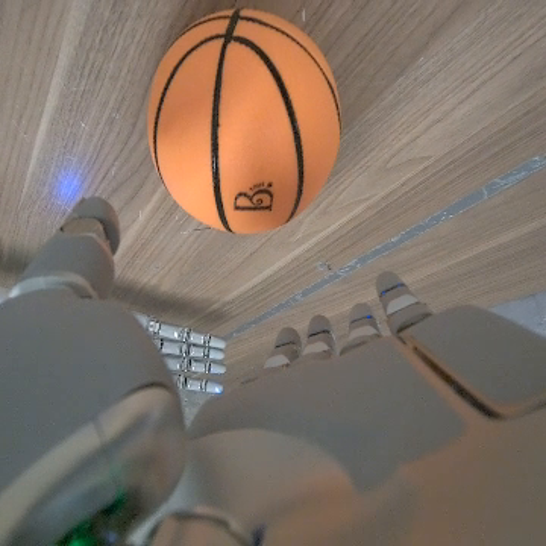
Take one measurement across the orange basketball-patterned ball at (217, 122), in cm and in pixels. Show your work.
Physical span ≈ 10.4 cm
Endpoints: (147, 122), (340, 122)
Apparent span = 340 − 147 = 193 px
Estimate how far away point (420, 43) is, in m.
0.22
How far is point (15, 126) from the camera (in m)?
0.28
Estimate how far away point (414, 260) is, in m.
0.43
